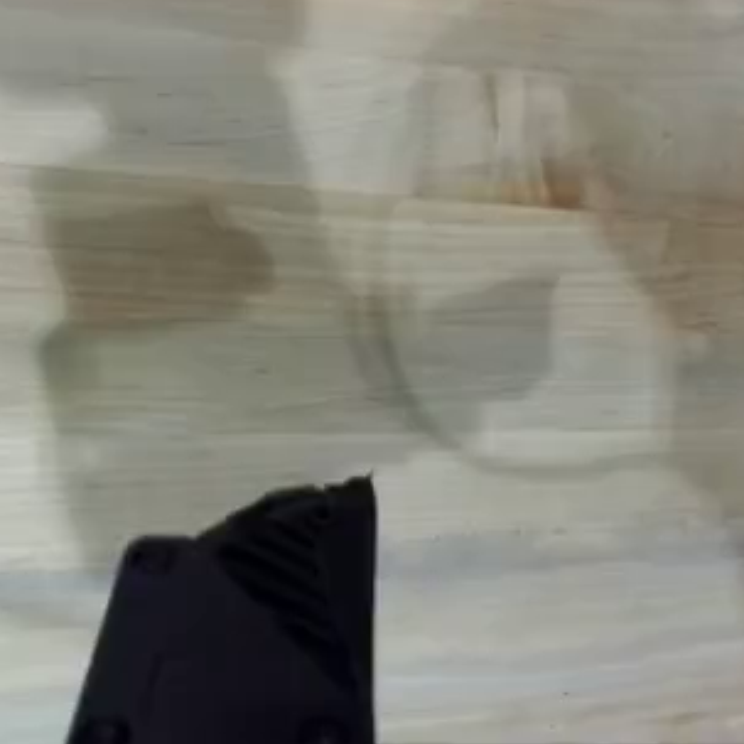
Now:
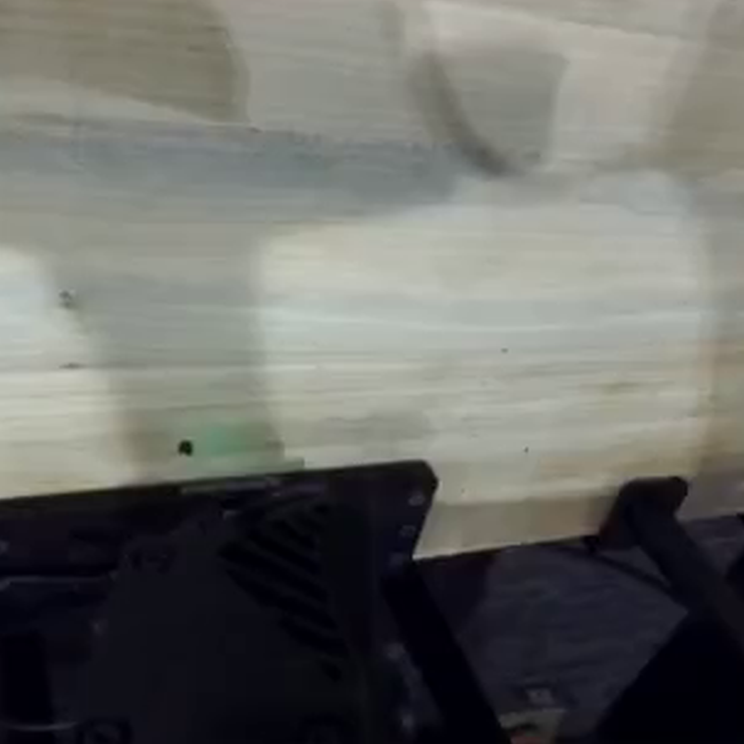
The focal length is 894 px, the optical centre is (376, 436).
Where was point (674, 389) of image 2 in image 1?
[739, 715]
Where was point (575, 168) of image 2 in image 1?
[597, 535]
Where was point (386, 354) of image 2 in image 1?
[460, 707]
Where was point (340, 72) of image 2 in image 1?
[394, 491]
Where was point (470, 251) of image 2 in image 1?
[520, 611]
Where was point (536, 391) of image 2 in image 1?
[604, 729]
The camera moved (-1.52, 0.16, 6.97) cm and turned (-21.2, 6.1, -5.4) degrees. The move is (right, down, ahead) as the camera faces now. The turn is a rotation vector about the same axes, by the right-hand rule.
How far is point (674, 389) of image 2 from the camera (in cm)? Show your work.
Match in image 1: (739, 715)
Lens distortion: small
Without the rotation = (739, 715) rotated by (21.2, -6.1, 5.4) degrees = (607, 398)
Parallax in x = 607 - 674 = -67 px
Pixels from centre = 607 - 376 = 231 px
Depth = (focal length * move right - pixels from centre * move ahead) / parallax = (894 * (-1.52) - 231 * 6.97) / (-67) = (-1358.88 - 1610.07) / (-67) = -2968.95 / (-67) = 44.3 cm
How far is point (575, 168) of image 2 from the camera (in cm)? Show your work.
Match in image 1: (597, 535)
Lens distortion: small
Without the rotation = (597, 535) rotated by (21.2, -6.1, 5.4) degrees = (507, 216)
Parallax in x = 507 - 575 = -68 px
Pixels from centre = 507 - 376 = 131 px
Depth = (focal length * move right - pixels from centre * move ahead) / parallax = (894 * (-1.52) - 131 * 6.97) / (-68) = (-1358.88 - 913.07) / (-68) = -2271.95 / (-68) = 33.4 cm
